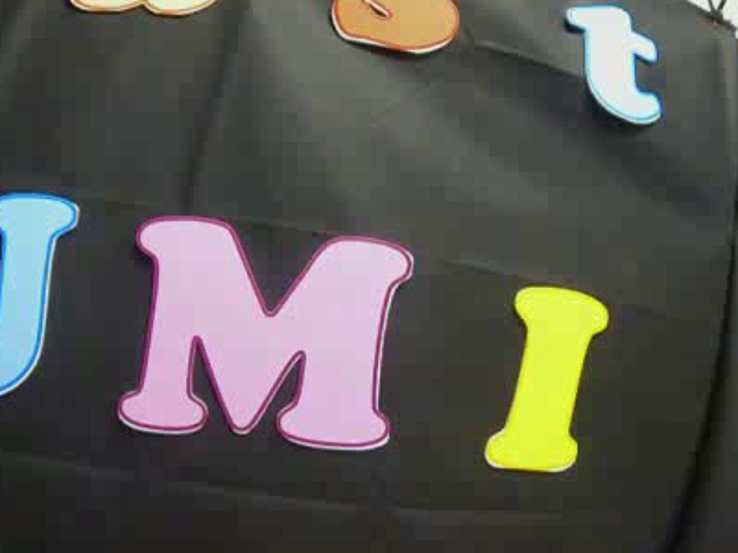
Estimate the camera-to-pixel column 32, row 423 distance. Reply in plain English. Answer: Pixel column 32, row 423 sits about 707 mm away.
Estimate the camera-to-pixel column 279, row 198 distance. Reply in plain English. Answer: Pixel column 279, row 198 sits about 816 mm away.
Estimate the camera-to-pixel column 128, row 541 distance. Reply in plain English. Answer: Pixel column 128, row 541 sits about 709 mm away.
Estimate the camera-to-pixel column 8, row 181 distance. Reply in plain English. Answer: Pixel column 8, row 181 sits about 736 mm away.
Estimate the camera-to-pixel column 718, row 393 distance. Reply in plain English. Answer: Pixel column 718, row 393 sits about 927 mm away.
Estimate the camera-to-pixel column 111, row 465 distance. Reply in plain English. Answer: Pixel column 111, row 465 sits about 722 mm away.
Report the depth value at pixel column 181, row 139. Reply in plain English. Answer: Pixel column 181, row 139 sits about 796 mm away.
